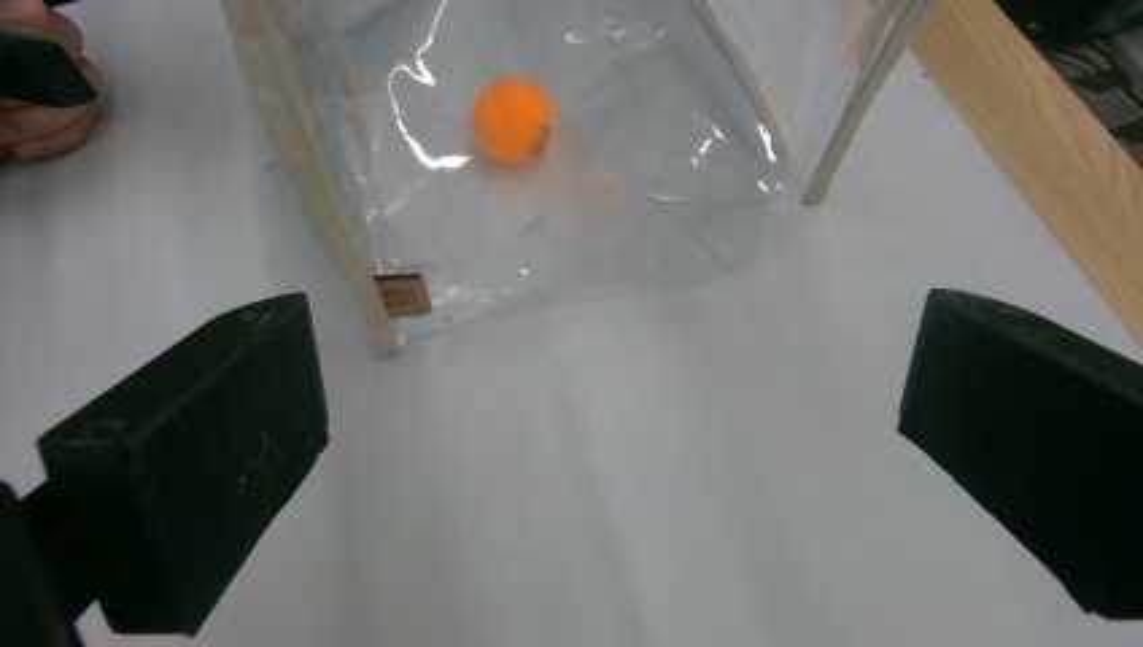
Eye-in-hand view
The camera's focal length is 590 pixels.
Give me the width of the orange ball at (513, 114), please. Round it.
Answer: About 4 cm
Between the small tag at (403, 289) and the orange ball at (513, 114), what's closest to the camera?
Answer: The small tag
